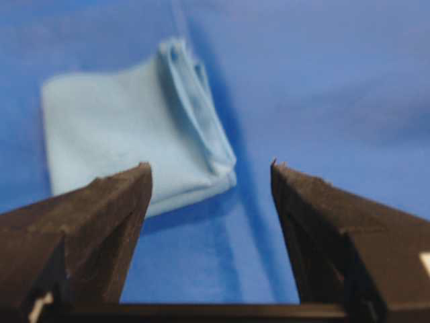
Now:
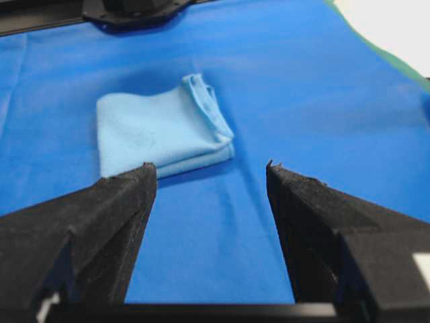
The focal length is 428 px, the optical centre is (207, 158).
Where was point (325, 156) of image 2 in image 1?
[360, 185]
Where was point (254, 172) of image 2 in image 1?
[264, 212]
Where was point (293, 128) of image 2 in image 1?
[315, 132]
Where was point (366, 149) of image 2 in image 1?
[415, 173]
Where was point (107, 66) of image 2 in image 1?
[55, 13]
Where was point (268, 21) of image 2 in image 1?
out of view
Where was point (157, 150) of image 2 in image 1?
hidden
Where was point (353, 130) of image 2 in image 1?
[398, 137]
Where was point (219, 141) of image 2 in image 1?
[215, 172]
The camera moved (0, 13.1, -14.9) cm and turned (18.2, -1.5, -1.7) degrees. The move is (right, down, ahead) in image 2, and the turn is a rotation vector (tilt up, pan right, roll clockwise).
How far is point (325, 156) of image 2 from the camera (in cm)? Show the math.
Same point in image 1: (360, 185)
Lens distortion: small
Without the rotation = (360, 185) rotated by (-18.2, 1.5, 1.7) degrees = (382, 336)
Parallax in y = 336 - 156 = 180 px
Pixels from centre = 336 - 158 = 178 px
Depth = (focal length * move down - pixels from centre * move ahead) / parallax = (428 * 13.1 - 178 * (-14.9)) / 180 = (5606.8 - (-2652.2)) / 180 = 8259 / 180 = 45.9 cm
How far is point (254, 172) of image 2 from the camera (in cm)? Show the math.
Same point in image 1: (264, 212)
Lens distortion: small
Without the rotation = (264, 212) rotated by (-18.2, 1.5, 1.7) degrees = (278, 364)
Parallax in y = 364 - 172 = 192 px
Pixels from centre = 364 - 158 = 206 px
Depth = (focal length * move down - pixels from centre * move ahead) / parallax = (428 * 13.1 - 206 * (-14.9)) / 192 = (5606.8 - (-3069.4)) / 192 = 8676.2 / 192 = 45.2 cm
